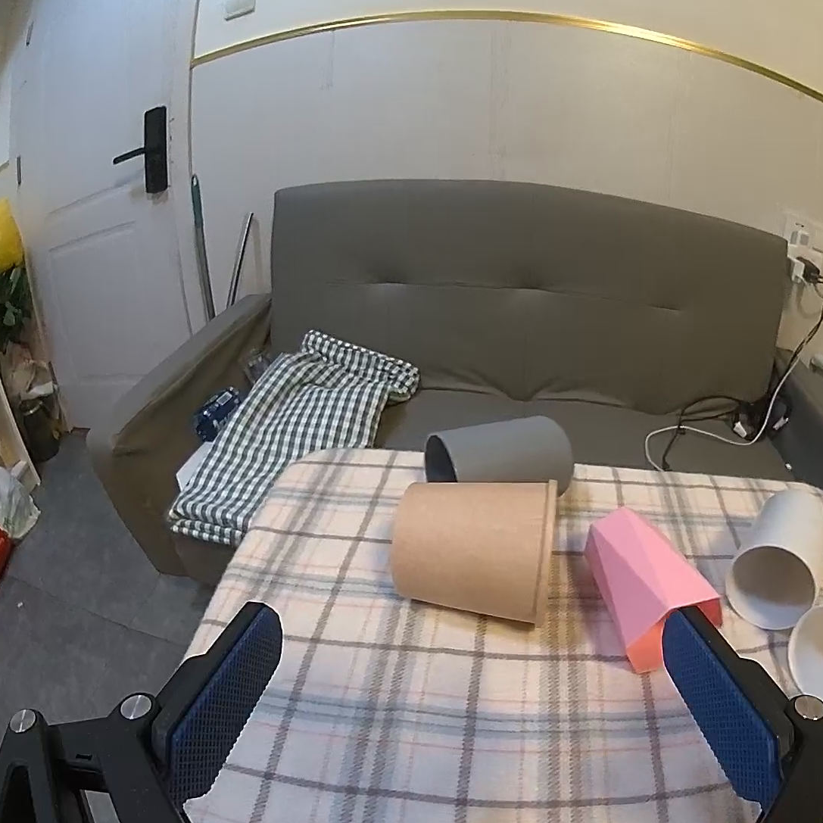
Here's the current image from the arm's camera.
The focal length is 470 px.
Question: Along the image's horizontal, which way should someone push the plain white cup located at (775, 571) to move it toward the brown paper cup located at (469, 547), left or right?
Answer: Left

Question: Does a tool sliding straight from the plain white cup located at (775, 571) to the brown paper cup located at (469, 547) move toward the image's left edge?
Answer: Yes

